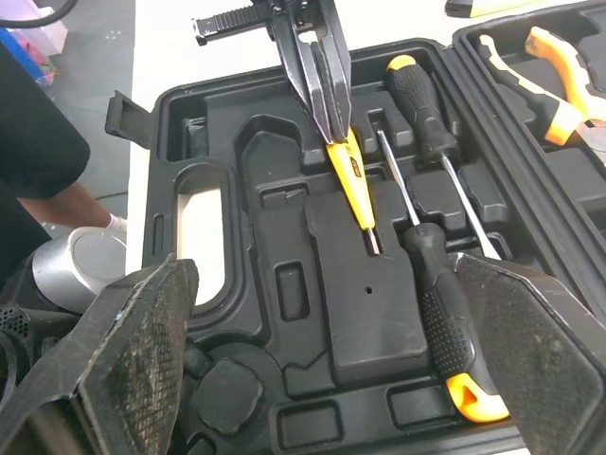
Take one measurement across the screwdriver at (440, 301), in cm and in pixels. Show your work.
True size ≈ 15.4 cm
Opposite edges: (379, 131), (483, 422)
Size in pixels = sqrt((483 - 379)^2 + (422 - 131)^2) = 309 px
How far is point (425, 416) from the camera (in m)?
0.150
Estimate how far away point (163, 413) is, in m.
0.071
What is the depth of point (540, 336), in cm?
6.7
